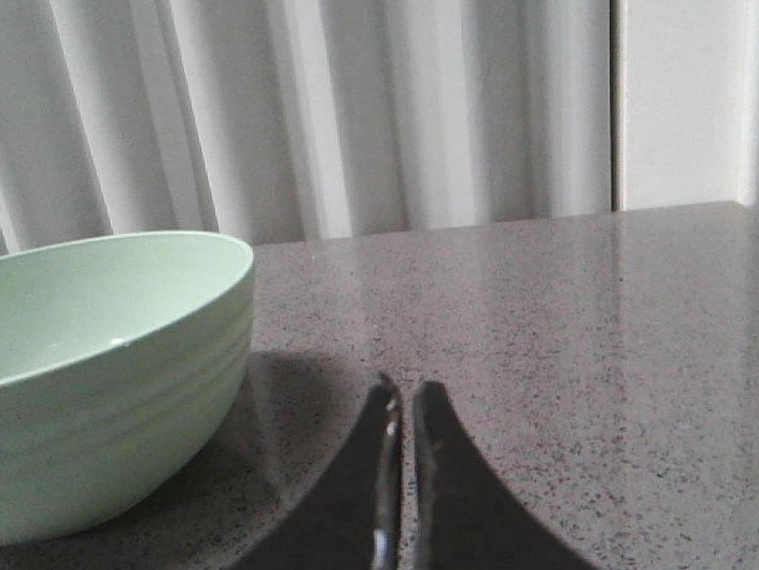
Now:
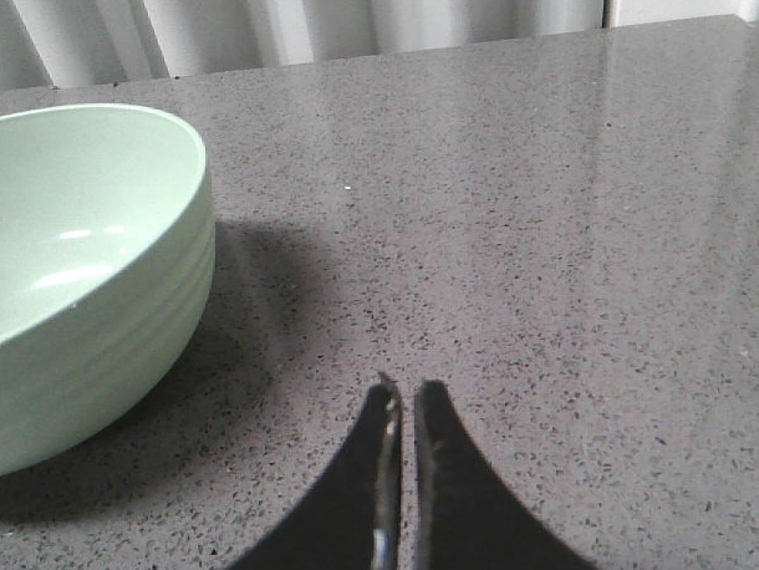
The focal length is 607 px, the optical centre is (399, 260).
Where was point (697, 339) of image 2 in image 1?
[718, 448]
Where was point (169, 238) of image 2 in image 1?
[215, 310]
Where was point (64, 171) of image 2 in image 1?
[124, 290]
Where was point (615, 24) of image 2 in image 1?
[623, 208]
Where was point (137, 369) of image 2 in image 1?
[166, 436]
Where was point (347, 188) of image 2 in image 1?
[375, 326]
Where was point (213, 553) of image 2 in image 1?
out of view
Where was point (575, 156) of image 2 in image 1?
[590, 302]
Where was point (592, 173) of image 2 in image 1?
[607, 315]
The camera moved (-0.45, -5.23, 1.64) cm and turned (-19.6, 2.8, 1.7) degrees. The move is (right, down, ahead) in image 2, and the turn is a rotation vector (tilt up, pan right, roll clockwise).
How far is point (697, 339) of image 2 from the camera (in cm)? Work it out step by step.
Match in image 1: (718, 448)
Lens distortion: small
With the camera's turn undone = (718, 448) rotated by (19.6, -2.8, -1.7) degrees = (671, 224)
Shift in y = 224 − 339 = -115 px
Pixels from centre = 224 − 260 = -36 px
Depth = (focal length × move down − pixels from centre × move ahead) ÷ shift = (607 × (-5.23) − (-36) × 1.64) ÷ (-115) = (-3174.61 − (-59.04)) ÷ (-115) = -3115.57 ÷ (-115) = 27.1 cm
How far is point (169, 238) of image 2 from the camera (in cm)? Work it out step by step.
Match in image 1: (215, 310)
Lens distortion: small
With the camera's turn undone = (215, 310) rotated by (19.6, -2.8, -1.7) degrees = (174, 104)
Shift in y = 104 − 238 = -134 px
Pixels from centre = 104 − 260 = -156 px
Depth = (focal length × move down − pixels from centre × move ahead) ÷ shift = (607 × (-5.23) − (-156) × 1.64) ÷ (-134) = (-3174.61 − (-255.84)) ÷ (-134) = -2918.77 ÷ (-134) = 21.8 cm
